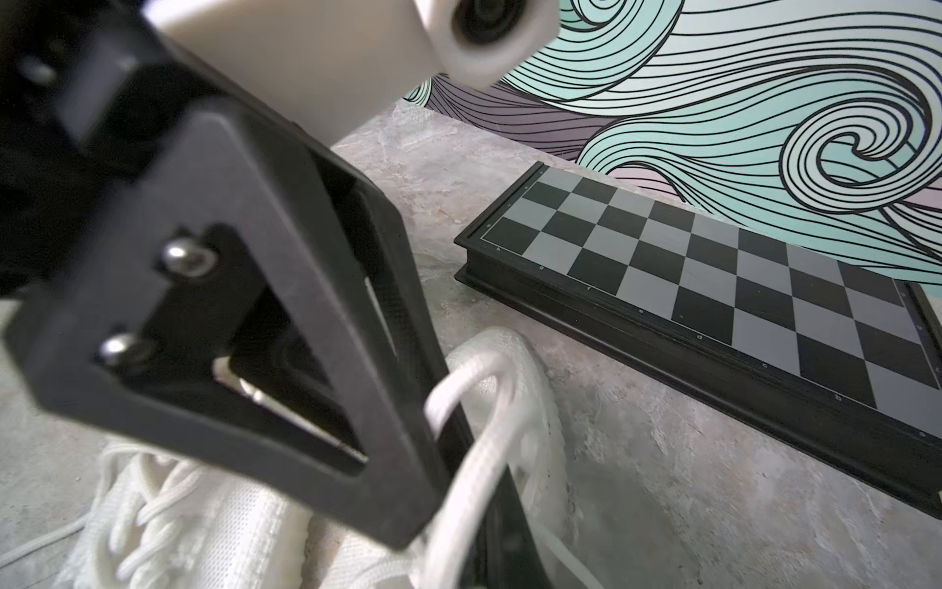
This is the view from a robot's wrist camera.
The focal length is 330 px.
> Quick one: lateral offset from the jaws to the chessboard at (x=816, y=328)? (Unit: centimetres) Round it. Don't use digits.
Right twenty-two centimetres.
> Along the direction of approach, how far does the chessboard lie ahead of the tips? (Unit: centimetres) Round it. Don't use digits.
Twelve centimetres.
